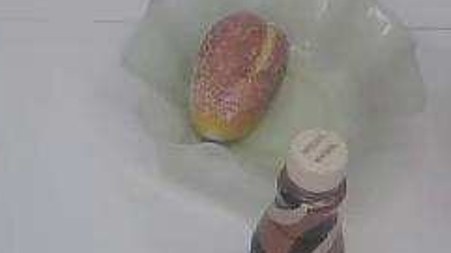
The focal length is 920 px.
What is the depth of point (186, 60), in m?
0.685
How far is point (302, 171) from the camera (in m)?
0.476
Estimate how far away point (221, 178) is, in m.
0.659
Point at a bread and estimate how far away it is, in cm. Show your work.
Pixel: (240, 70)
Opposite edges: (216, 139), (258, 15)
Span in pixels = √((258 - 216)² + (139 - 15)²) = 131 px
Real span ≈ 9.9 cm
Depth = focal length · real span / span in pixels = 920 · 9.9 / 131 = 69.5 cm
